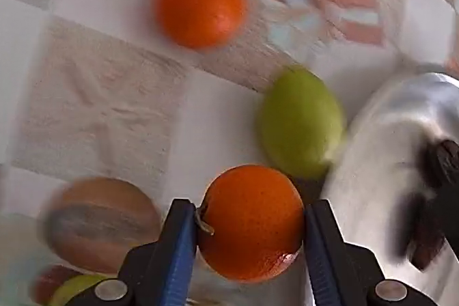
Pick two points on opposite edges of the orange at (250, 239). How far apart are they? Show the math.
True size ≈ 3.7 cm
Endpoints: (250, 164), (250, 283)
Apparent size = 283 − 164 = 119 px
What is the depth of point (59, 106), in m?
0.150
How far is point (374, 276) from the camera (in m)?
0.088
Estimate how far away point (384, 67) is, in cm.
25.2
